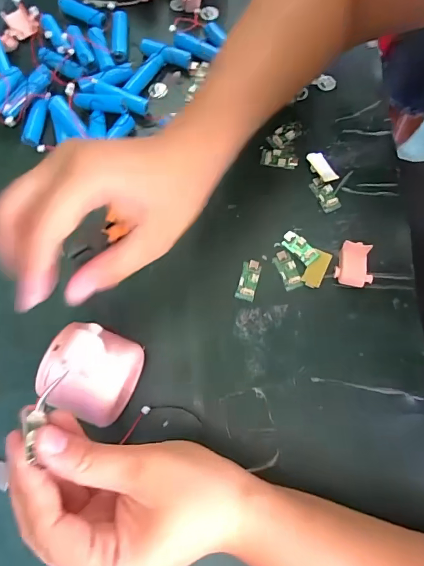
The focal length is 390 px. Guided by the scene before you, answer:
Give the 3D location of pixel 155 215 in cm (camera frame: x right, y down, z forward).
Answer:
(-3.0, -3.6, 20.5)

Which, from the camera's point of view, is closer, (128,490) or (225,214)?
(128,490)

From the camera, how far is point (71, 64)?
361 mm

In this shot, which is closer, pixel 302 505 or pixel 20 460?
pixel 20 460

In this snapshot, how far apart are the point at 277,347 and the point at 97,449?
0.154 meters

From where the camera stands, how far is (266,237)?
12.69 inches

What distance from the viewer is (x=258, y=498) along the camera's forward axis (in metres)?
0.201

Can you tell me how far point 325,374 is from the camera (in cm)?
29.1

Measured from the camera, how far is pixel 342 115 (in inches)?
13.91

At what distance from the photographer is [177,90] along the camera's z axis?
367mm

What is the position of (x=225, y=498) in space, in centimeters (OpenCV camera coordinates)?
(0.7, 10.8, 19.4)

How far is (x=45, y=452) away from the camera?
181 mm

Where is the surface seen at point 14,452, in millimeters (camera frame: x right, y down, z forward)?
(-94, 81, 184)

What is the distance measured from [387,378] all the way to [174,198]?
0.208 metres

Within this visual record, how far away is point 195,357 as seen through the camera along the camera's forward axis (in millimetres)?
296

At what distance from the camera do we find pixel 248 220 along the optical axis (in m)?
0.328

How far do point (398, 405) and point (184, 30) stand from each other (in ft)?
1.227

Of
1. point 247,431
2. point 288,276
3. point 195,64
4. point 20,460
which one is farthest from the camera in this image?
point 195,64

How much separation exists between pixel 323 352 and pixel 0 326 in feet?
0.810

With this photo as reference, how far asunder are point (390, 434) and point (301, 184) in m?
0.208

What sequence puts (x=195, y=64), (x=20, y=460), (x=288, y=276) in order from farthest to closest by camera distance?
1. (x=195, y=64)
2. (x=288, y=276)
3. (x=20, y=460)

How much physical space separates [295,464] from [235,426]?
0.159 feet

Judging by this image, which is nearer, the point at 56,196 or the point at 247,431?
the point at 56,196
